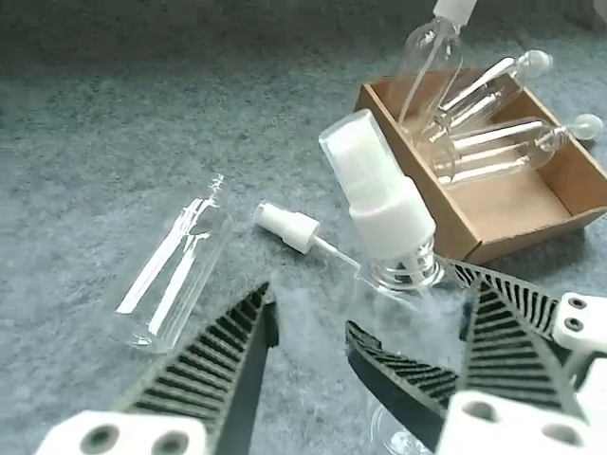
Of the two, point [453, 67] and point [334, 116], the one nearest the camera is point [453, 67].
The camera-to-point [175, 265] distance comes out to 26 cm.
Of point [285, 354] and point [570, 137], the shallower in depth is point [285, 354].
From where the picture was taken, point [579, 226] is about 34 cm away.
